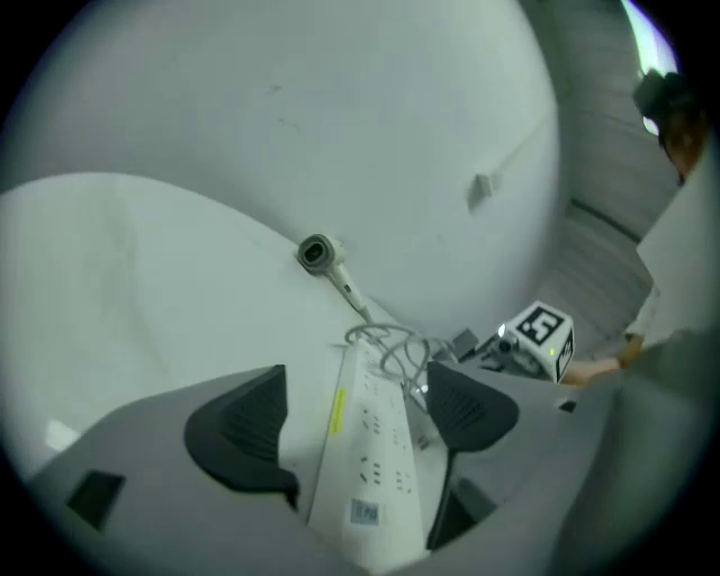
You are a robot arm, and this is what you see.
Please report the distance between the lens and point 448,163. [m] 0.377 m.
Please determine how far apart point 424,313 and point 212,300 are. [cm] 77.1 cm.
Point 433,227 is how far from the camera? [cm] 49.1 cm.
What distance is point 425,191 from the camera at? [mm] 411 mm.
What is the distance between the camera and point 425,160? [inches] 14.0 in.
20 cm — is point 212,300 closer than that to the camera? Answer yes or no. Yes.
